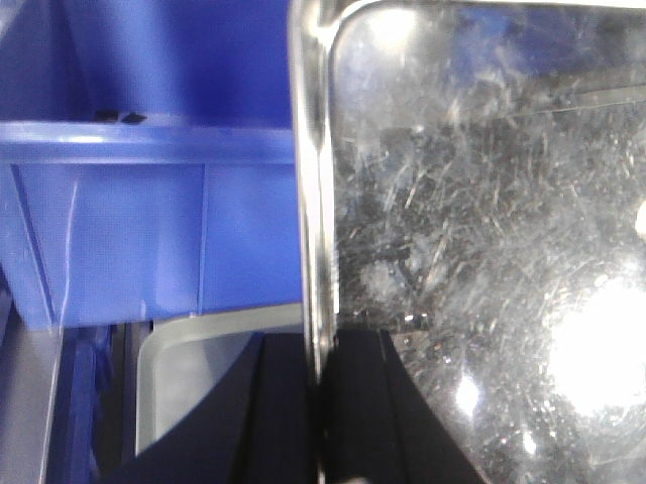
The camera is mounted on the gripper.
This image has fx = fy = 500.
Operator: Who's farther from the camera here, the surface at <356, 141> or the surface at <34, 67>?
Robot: Looks like the surface at <34, 67>.
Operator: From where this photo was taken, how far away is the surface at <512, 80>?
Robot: Depth: 130 mm.
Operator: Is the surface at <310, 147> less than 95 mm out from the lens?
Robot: No
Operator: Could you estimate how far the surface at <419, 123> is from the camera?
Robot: 127 mm, roughly.
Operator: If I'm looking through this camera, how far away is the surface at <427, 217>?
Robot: Close to 134 mm.
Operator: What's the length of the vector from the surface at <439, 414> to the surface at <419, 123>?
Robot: Roughly 83 mm.
